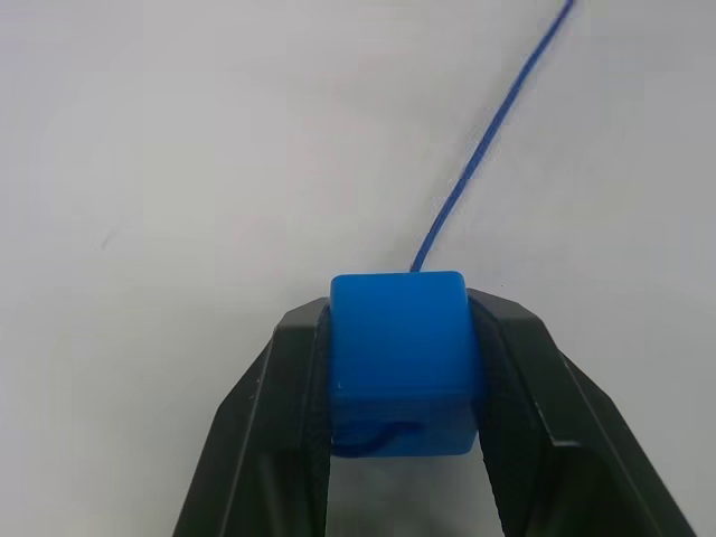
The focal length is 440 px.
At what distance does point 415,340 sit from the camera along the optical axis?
80 mm

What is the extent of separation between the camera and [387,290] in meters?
0.086

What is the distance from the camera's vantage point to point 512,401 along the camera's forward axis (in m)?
0.065

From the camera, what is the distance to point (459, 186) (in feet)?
0.417

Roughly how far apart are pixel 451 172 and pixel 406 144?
0.018 m

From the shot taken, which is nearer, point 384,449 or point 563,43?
point 384,449

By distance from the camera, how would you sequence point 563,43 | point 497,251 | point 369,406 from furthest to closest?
point 563,43, point 497,251, point 369,406

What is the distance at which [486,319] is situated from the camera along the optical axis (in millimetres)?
77

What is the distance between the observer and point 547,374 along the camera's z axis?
64 mm

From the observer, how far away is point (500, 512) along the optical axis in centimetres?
7.3

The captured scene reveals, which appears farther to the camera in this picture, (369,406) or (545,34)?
(545,34)

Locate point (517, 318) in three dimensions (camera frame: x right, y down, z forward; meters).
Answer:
(0.027, 0.009, 0.074)

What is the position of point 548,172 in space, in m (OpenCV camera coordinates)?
(0.054, -0.027, 0.124)

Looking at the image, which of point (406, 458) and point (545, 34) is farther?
point (545, 34)

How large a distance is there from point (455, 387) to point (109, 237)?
12.7 centimetres

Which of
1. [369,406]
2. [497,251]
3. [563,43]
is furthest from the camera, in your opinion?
[563,43]

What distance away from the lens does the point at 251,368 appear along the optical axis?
0.232 feet

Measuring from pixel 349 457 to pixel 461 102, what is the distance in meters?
0.109

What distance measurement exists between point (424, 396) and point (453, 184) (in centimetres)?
7.1

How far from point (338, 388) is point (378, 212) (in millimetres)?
64

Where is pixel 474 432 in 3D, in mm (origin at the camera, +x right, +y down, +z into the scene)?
(23, 32, 85)

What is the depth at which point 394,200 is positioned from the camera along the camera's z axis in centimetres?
12.9
